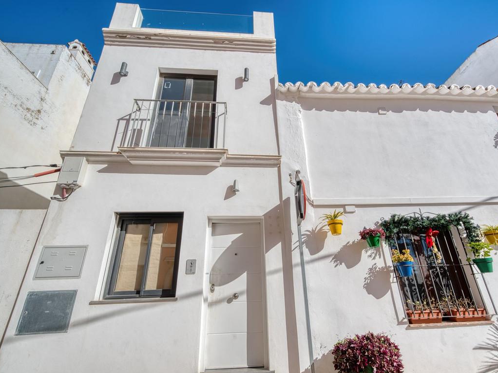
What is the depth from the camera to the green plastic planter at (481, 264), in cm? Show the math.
Edges: (472, 261), (492, 261)
Real span across the view ≈ 30.3 cm
Apparent span = 492 − 472 = 20 px
Focal length ≈ 240 px
Depth = focal length × real span / apparent span = 240 × 30.3 / 20 = 363.6 cm
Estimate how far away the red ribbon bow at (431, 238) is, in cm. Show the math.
Edges: (435, 229), (428, 247)
Real span across the view ≈ 30.5 cm
Apparent span = √((435 − 428)² + (247 − 229)²) = 19 px
Depth = focal length × real span / apparent span = 240 × 30.5 / 19 = 385.3 cm
